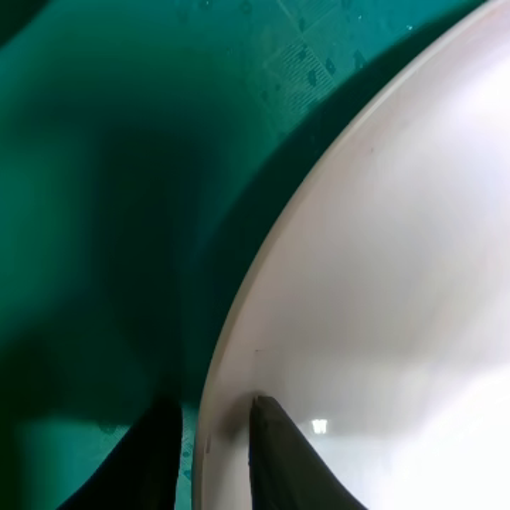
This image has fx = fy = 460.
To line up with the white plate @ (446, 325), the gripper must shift right.
